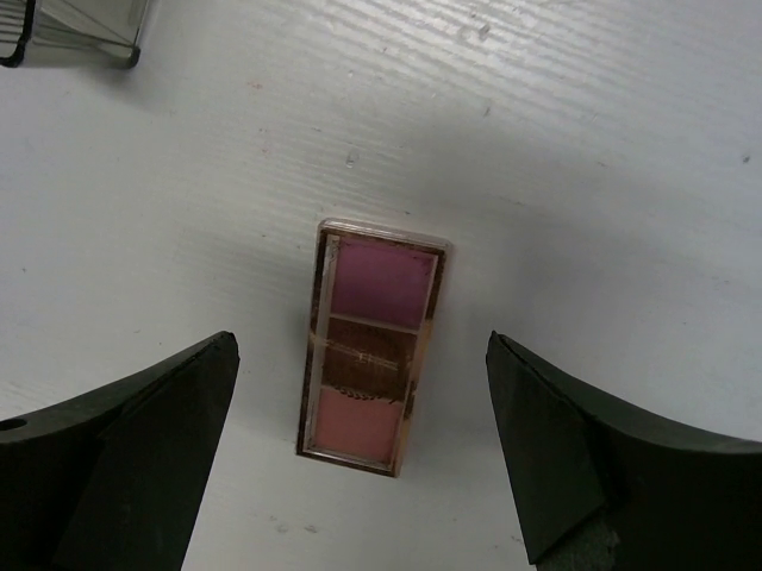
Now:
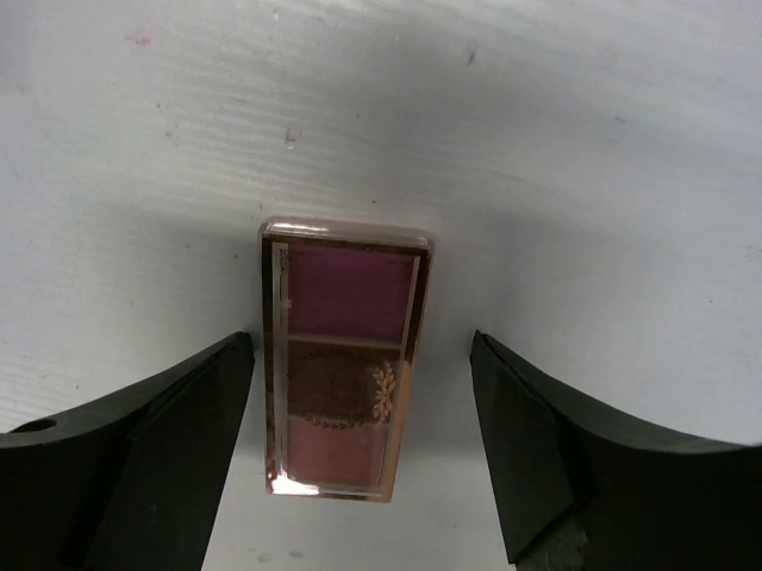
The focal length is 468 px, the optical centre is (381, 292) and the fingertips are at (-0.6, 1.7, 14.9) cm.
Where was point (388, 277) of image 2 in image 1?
[412, 271]
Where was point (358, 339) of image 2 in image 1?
[384, 322]
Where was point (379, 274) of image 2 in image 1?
[405, 267]
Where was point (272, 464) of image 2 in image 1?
[302, 428]
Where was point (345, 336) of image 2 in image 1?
[375, 317]
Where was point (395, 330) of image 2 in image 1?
[415, 317]
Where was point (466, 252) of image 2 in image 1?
[478, 259]
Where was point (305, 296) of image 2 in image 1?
[347, 281]
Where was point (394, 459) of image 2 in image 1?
[406, 435]
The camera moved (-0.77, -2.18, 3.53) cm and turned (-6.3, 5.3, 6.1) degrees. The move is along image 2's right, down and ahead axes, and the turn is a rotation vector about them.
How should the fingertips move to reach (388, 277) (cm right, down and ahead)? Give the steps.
Same point in image 1: (412, 271)
Lens distortion: small
Corrected for the turn = (412, 271) rotated by (6.3, -5.3, -6.1) degrees = (364, 218)
Shift in y = 218 − 277 = -59 px
Pixels from centre = 218 − 292 = -74 px
Depth = (focal length × move down − pixels from centre × move ahead) ÷ shift = (468 × (-2.18) − (-74) × 3.53) ÷ (-59) = (-1020.24 − (-261.22)) ÷ (-59) = -759.02 ÷ (-59) = 12.9 cm
Right of the camera = (x − centre x) × depth ÷ focal length = (388 − 381) × 12.9 ÷ 468 = 0.2 cm
Down from the camera = (y − centre y) × depth ÷ focal length = (277 − 292) × 12.9 ÷ 468 = -0.4 cm
Offset = (right, down, depth) − fingertips = (0.2, -0.4, 12.9) − (-0.6, 1.7, 14.9) = (0.8, -2.1, -2.0) cm
Would the fingertips close on that exact spot? no
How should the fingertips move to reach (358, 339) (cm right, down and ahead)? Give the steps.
Same point in image 1: (384, 322)
Lens distortion: small
Corrected for the turn = (384, 322) rotated by (6.3, -5.3, -6.1) degrees = (341, 272)
Shift in y = 272 − 339 = -67 px
Pixels from centre = 272 − 292 = -20 px
Depth = (focal length × move down − pixels from centre × move ahead) ÷ shift = (468 × (-2.18) − (-20) × 3.53) ÷ (-67) = (-1020.24 − (-70.6)) ÷ (-67) = -949.64 ÷ (-67) = 14.2 cm
Right of the camera = (x − centre x) × depth ÷ focal length = (358 − 381) × 14.2 ÷ 468 = -0.7 cm
Down from the camera = (y − centre y) × depth ÷ focal length = (339 − 292) × 14.2 ÷ 468 = 1.4 cm
Offset = (right, down, depth) − fingertips = (-0.7, 1.4, 14.2) − (-0.6, 1.7, 14.9) = (-0.1, -0.3, -0.7) cm
Would the fingertips close on that exact spot? yes
